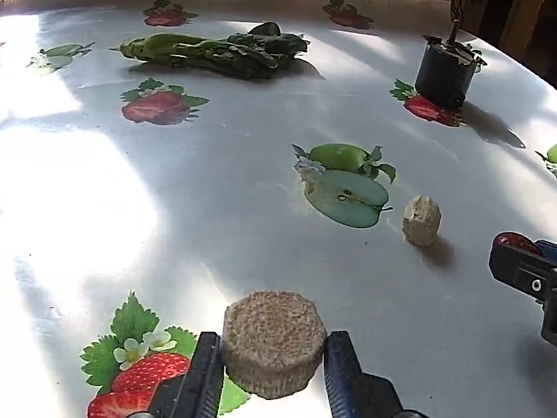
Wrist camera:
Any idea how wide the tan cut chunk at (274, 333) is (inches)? Around 1.1 in.
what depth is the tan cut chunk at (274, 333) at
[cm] Around 11.2 cm.
